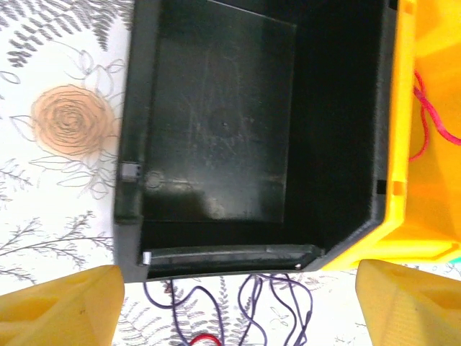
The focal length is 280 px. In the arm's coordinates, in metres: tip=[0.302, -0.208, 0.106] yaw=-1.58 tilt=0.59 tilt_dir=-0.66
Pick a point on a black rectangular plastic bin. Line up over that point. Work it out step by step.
Black rectangular plastic bin: at (253, 156)
Going straight down, the gripper lands at: (201, 244)
Error right in the image ≈ 0.048 m
Error up in the image ≈ 0.046 m
Image right, in the arm's axes = (cos(yaw), sin(yaw)) = (cos(-1.58), sin(-1.58)) = (-0.009, -1.000)
Image up, in the arm's axes = (-sin(yaw), cos(yaw)) = (1.000, -0.009)
Move = error right · image right + error up · image up = 0.048 · (-0.009, -1.000) + 0.046 · (1.000, -0.009) = (0.046, -0.048) m
Goal = tip + move = (0.302, -0.208) + (0.046, -0.048) = (0.348, -0.256) m
Distance to move = √(0.046² + (-0.048)²) = 0.066 m
Lined up before the move (within 0.02 m)? 0.066 ≥ 0.02, so no
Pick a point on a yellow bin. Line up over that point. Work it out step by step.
Yellow bin: at (428, 40)
Going straight down, the gripper lands at: (201, 244)
Error right in the image ≈ 0.178 m
Error up in the image ≈ 0.133 m
Image right, in the arm's axes = (cos(yaw), sin(yaw)) = (cos(-1.58), sin(-1.58)) = (-0.009, -1.000)
Image up, in the arm's axes = (-sin(yaw), cos(yaw)) = (1.000, -0.009)
Move = error right · image right + error up · image up = 0.178 · (-0.009, -1.000) + 0.133 · (1.000, -0.009) = (0.131, -0.179) m
Goal = tip + move = (0.302, -0.208) + (0.131, -0.179) = (0.433, -0.387) m
Distance to move = √(0.131² + (-0.179)²) = 0.222 m
Lined up before the move (within 0.02 m)? 0.222 ≥ 0.02, so no
